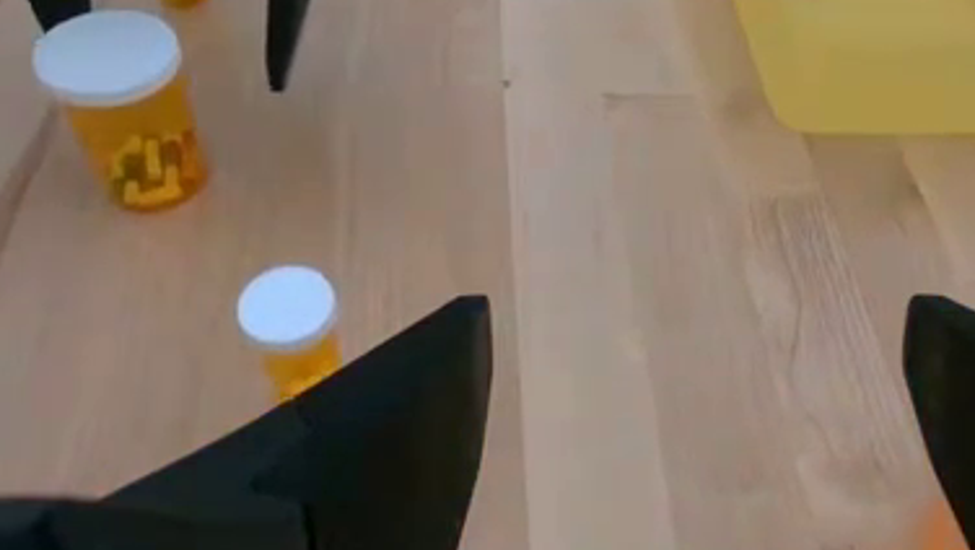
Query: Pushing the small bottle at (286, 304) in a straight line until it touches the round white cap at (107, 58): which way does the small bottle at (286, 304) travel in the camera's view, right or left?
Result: left
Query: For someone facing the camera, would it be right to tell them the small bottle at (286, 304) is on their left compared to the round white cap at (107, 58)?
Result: yes
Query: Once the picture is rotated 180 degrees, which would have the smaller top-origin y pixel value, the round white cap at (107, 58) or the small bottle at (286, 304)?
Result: the small bottle
